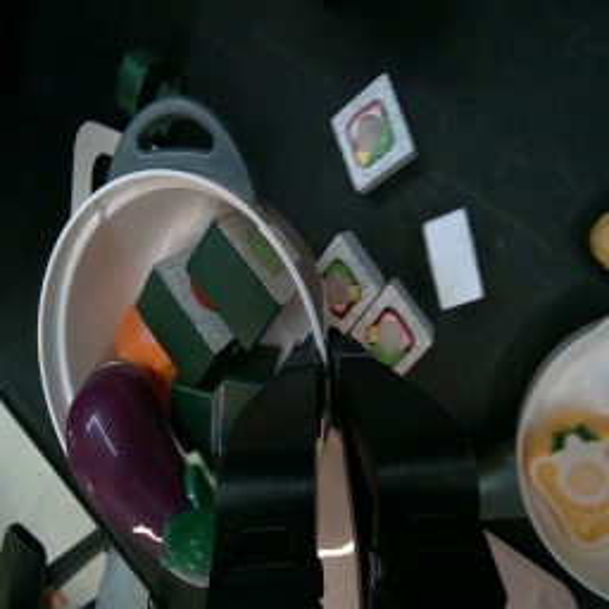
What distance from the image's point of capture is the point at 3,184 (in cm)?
39.9

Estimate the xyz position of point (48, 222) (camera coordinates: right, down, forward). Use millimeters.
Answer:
(-263, -61, 377)

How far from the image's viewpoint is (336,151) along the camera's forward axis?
0.250 meters

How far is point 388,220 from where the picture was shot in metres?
0.242

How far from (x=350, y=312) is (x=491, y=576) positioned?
0.174 meters

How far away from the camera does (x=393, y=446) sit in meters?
0.076

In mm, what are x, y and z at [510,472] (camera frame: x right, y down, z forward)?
(114, 71, 207)

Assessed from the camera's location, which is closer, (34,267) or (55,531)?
(34,267)

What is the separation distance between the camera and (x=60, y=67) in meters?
0.345

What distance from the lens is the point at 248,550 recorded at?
0.071 m

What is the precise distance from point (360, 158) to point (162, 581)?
35.5 centimetres

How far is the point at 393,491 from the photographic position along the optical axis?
72 mm

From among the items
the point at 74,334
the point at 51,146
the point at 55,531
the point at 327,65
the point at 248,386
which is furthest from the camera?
the point at 55,531

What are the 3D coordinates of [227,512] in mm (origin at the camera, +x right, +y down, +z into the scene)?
(-15, 30, 71)

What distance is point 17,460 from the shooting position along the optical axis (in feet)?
4.814

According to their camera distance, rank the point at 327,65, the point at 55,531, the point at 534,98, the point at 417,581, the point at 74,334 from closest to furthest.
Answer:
1. the point at 417,581
2. the point at 74,334
3. the point at 534,98
4. the point at 327,65
5. the point at 55,531

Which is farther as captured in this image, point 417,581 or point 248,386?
point 248,386

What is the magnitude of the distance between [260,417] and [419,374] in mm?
179

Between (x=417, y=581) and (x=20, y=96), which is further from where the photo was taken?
(x=20, y=96)

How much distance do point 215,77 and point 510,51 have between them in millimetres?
199

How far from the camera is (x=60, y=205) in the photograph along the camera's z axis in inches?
14.46

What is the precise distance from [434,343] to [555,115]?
11.6cm

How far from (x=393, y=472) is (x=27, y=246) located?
458mm
